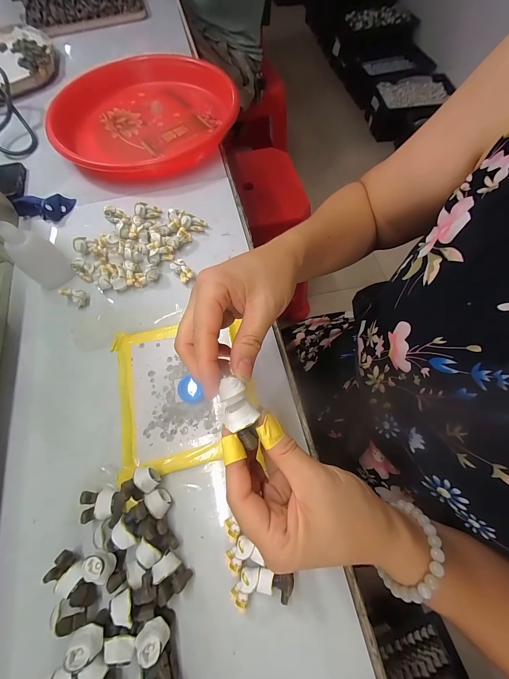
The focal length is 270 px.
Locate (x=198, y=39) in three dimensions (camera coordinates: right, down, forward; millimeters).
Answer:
(-181, -965, 879)

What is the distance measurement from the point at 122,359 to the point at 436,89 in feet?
8.031

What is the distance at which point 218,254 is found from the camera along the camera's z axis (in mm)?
350

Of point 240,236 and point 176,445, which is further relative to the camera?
point 240,236

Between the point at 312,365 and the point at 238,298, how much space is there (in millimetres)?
292

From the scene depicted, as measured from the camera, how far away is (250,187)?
0.761 m

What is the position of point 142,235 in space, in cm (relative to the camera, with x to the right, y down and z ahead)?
(-14.3, -13.2, 34.7)

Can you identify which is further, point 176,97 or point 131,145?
point 176,97

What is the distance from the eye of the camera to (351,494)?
15.6 centimetres

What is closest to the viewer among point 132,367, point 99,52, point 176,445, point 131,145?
point 176,445

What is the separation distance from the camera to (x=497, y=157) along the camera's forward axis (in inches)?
6.69

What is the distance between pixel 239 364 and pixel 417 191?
8.92 inches

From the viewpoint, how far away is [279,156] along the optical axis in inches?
31.53

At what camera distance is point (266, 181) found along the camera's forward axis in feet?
2.508

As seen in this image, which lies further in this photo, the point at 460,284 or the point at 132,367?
the point at 132,367

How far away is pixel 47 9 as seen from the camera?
1.995 feet

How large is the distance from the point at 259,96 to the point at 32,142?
36.23 inches

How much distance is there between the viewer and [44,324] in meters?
0.315

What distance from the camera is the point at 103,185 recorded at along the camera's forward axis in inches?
16.30

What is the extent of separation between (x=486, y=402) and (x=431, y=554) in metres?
0.105

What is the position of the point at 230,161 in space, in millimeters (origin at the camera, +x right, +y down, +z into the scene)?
(-70, -496, 760)

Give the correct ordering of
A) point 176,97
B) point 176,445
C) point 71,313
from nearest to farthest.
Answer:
point 176,445, point 71,313, point 176,97

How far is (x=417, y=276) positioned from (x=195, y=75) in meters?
0.544
